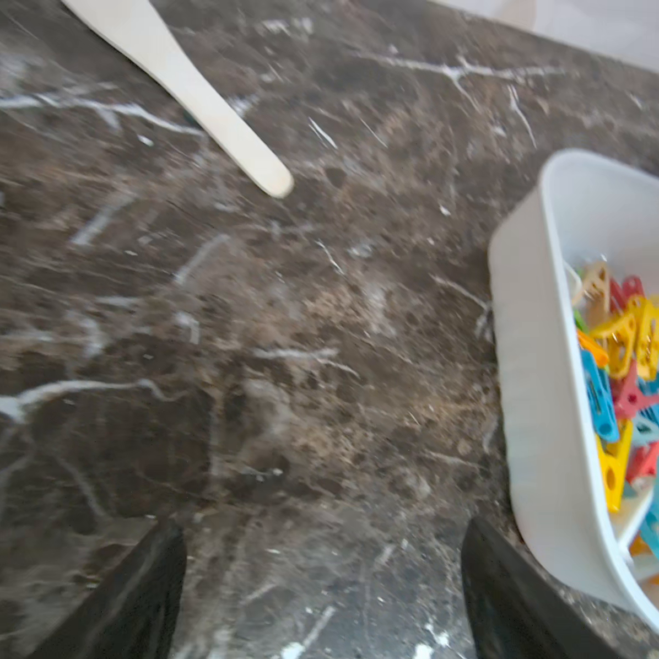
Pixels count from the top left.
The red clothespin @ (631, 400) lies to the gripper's right.
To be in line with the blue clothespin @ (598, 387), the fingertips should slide 16.5 cm to the right.
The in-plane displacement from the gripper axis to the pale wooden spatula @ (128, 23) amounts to 12.7 cm to the left and 14.6 cm up.
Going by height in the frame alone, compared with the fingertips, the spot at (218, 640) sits lower.
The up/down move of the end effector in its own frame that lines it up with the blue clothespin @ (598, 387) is 4.0 cm down.
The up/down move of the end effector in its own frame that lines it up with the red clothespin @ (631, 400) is 5.6 cm down.
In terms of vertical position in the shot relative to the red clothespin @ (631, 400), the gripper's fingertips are further down.
